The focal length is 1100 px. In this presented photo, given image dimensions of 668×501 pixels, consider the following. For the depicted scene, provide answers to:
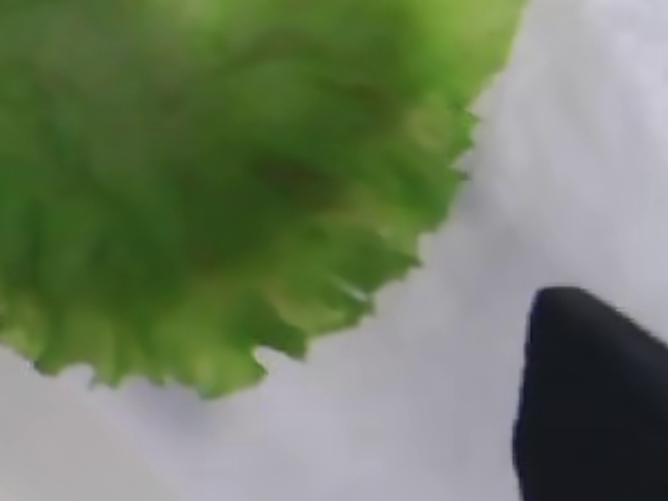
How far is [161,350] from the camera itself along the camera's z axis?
17.0 centimetres

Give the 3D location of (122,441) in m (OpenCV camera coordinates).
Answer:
(-0.038, 0.035, 0.203)

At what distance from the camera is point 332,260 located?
167 mm

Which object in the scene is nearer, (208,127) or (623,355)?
(623,355)

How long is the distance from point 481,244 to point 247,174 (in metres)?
0.04

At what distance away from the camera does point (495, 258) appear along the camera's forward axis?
0.614 feet

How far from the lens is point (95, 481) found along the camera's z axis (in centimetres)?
20.6

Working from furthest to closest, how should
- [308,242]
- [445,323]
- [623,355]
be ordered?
1. [445,323]
2. [308,242]
3. [623,355]

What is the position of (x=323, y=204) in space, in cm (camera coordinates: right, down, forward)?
(-0.1, -0.7, 16.6)

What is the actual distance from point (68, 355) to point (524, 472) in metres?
0.08

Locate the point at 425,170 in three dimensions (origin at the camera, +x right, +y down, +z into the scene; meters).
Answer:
(0.013, -0.012, 0.163)

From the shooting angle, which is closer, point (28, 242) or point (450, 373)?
point (28, 242)

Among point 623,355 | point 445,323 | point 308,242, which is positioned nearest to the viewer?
point 623,355

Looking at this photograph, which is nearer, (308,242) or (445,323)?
(308,242)

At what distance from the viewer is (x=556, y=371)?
0.12 meters

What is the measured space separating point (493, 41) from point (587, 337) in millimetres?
62

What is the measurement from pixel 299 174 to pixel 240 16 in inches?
1.00

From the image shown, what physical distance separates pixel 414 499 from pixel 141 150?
78 mm

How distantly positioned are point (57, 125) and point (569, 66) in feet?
0.27

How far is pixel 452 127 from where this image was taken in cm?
16.2

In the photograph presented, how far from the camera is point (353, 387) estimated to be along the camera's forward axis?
0.642 ft

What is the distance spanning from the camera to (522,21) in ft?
0.58

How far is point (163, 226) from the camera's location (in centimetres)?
17.0
